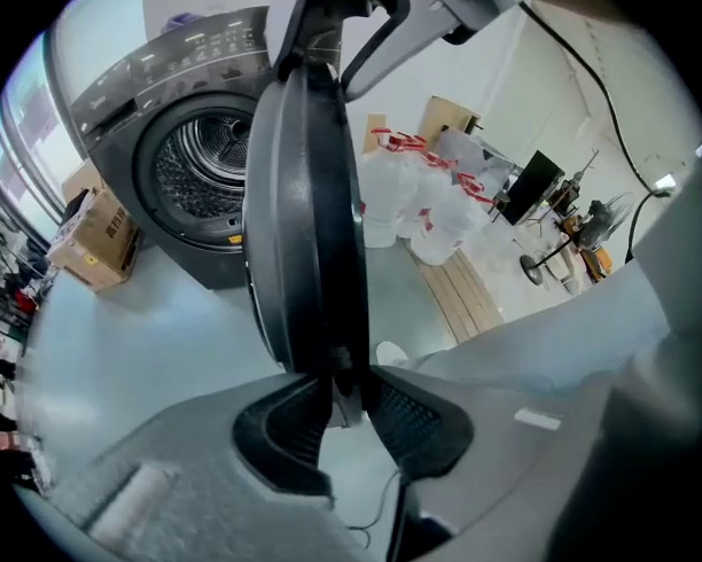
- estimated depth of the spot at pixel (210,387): 51 cm
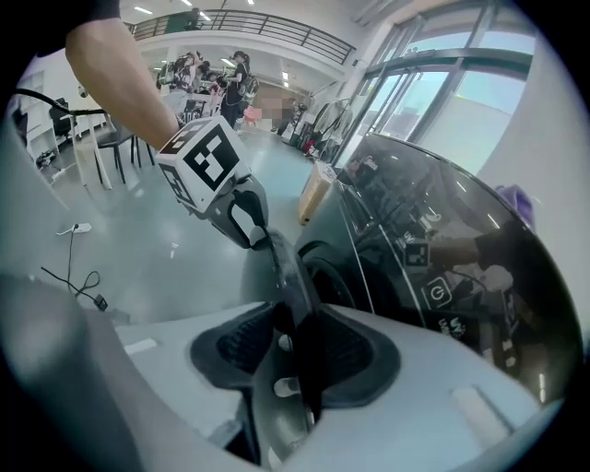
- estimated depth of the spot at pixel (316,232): 32 cm
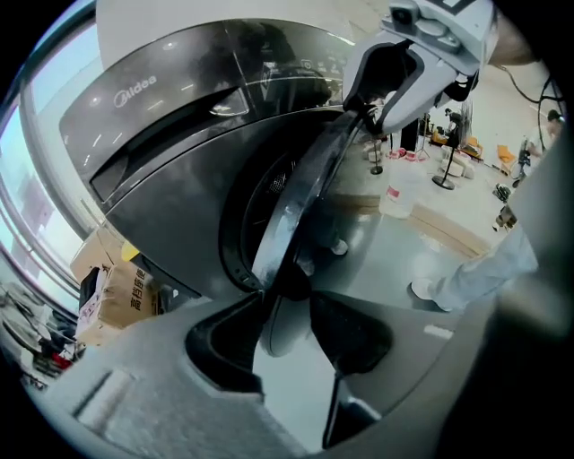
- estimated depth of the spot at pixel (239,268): 24 cm
